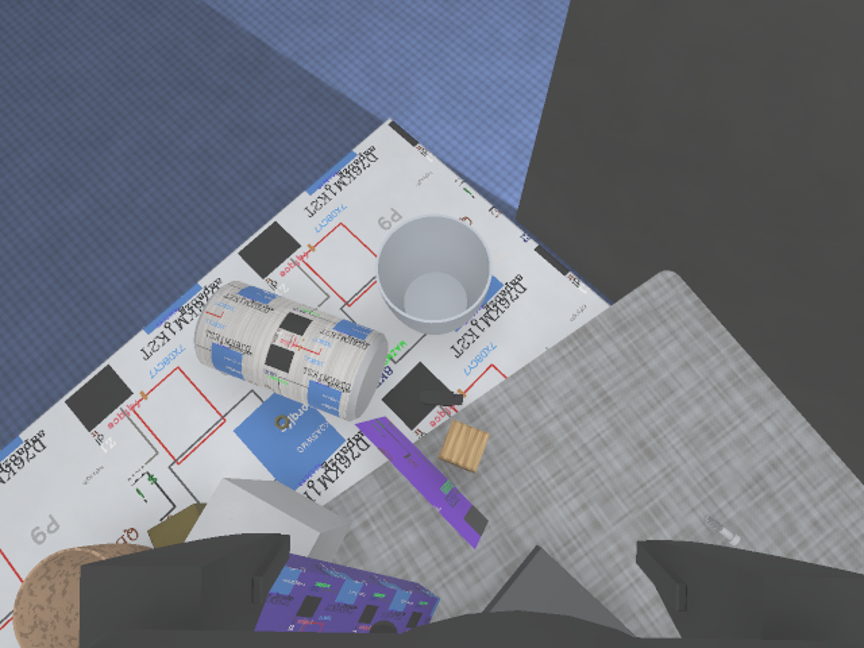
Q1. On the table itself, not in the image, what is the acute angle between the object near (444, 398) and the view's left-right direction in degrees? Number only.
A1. 4

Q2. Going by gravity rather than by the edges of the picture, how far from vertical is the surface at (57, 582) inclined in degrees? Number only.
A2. 2

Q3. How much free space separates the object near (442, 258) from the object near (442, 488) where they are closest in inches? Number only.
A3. 3

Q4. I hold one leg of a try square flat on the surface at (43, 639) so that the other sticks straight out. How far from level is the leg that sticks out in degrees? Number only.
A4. 1

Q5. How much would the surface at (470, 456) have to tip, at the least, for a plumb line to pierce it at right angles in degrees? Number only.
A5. 1

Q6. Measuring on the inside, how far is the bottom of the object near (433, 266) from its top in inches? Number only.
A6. 3

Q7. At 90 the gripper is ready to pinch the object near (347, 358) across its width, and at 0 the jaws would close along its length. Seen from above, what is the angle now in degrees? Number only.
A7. 20

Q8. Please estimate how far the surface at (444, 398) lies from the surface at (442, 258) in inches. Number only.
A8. 4

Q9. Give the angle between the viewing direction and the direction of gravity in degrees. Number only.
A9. 17

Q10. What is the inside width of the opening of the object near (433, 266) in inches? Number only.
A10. 3

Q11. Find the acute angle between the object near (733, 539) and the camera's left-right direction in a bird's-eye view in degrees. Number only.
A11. 41

